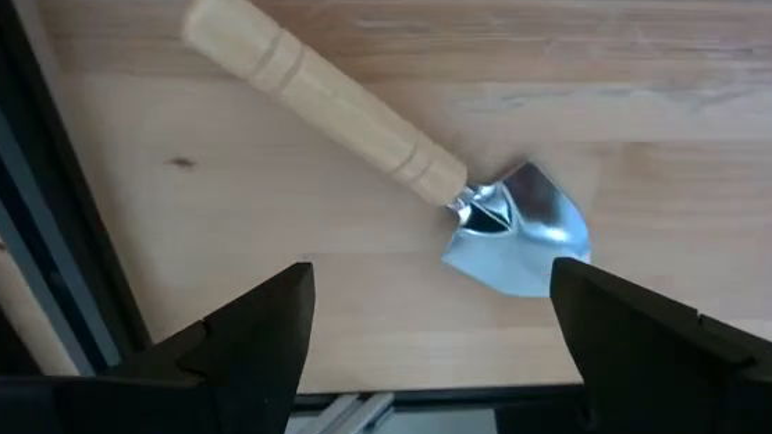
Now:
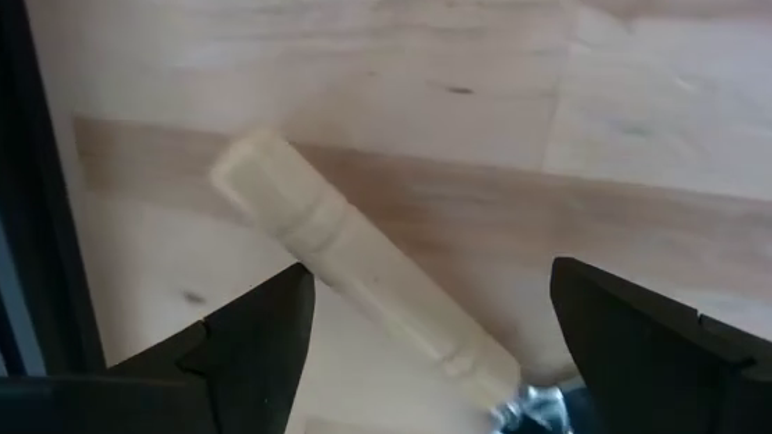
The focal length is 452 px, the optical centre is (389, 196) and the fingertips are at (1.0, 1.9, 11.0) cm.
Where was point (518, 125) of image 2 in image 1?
out of view
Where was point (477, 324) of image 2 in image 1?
[426, 136]
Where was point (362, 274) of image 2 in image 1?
[321, 102]
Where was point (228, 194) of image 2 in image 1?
[200, 43]
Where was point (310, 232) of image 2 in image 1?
[272, 72]
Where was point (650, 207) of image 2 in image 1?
[551, 15]
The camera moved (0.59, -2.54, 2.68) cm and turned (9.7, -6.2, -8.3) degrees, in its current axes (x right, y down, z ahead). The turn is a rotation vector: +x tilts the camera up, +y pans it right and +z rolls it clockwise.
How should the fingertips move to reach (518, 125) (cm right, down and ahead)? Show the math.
In image 1: out of view, so can't triangulate
Depth by eye ≈ 10.5 cm
Right of the camera = (x - centre x) · depth / focal length = (518 - 389) · 10.5 / 452 = 3.0 cm
Down from the camera = (y - centre y) · depth / focal length = (125 - 196) · 10.5 / 452 = -1.6 cm
From the fingertips = (right, down, depth) - fingertips = (3.0, -1.6, 10.5) - (1.0, 1.9, 11.0) = (2.0, -3.5, -0.5) cm
Is that point where the fingertips would close? no
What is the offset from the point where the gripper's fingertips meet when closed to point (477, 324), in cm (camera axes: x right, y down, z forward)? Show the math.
In image 1: (426, 136)
Lens distortion: small
Without the rotation = (426, 136) rotated by (-9.7, 6.2, 8.3) degrees = (478, 222)
Disparity in y = 222 - 324 = -102 px
Pixels from centre = 222 - 196 = 26 px
Depth = (focal length · move down - pixels from centre · move ahead) / disparity = (452 · (-2.54) - 26 · 2.68) / (-102) = (-1148.08 - 69.68) / (-102) = -1217.76 / (-102) = 11.9 cm
Right of the camera = (x - centre x) · depth / focal length = (477 - 389) · 11.9 / 452 = 2.3 cm
Down from the camera = (y - centre y) · depth / focal length = (324 - 196) · 11.9 / 452 = 3.4 cm
From the fingertips = (right, down, depth) - fingertips = (2.3, 3.4, 11.9) - (1.0, 1.9, 11.0) = (1.3, 1.5, 0.9) cm
Is that point where the fingertips would close? maybe
